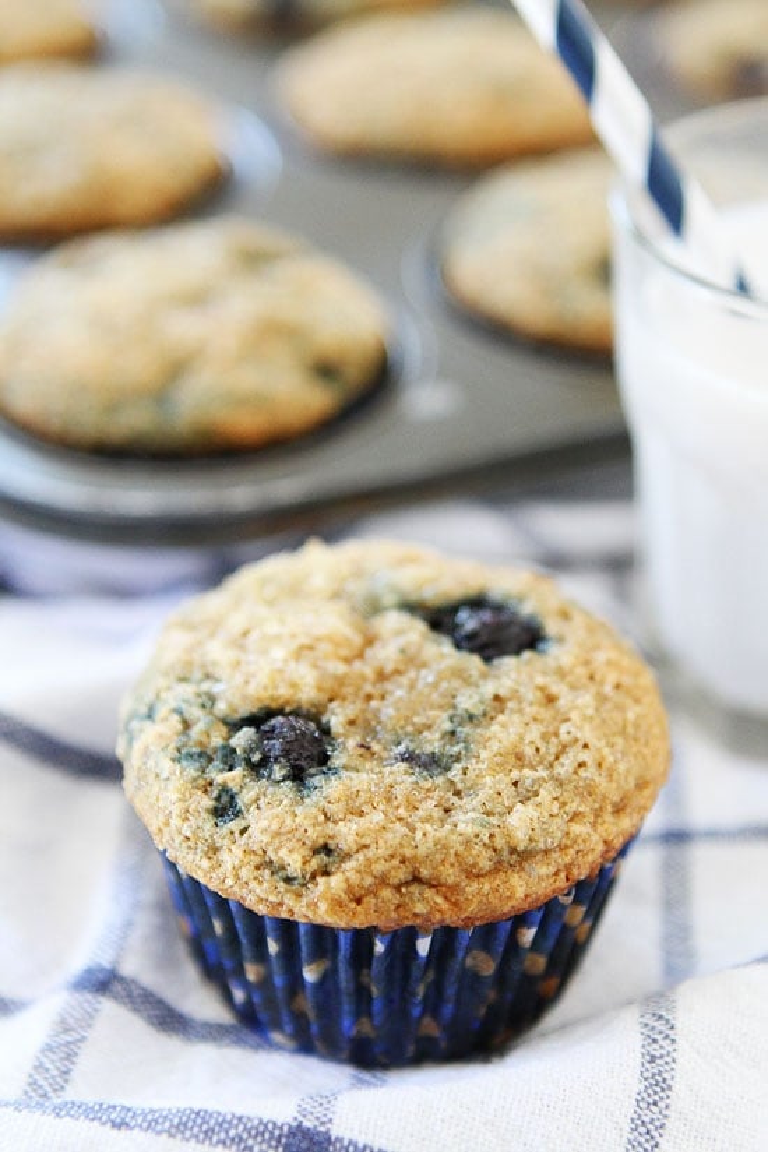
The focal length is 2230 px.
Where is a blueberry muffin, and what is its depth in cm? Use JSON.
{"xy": [391, 793], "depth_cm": 30.2}
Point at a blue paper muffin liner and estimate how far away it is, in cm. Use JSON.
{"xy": [390, 972], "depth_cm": 30.7}
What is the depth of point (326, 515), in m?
0.411
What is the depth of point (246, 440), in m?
0.417
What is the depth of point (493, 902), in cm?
29.6
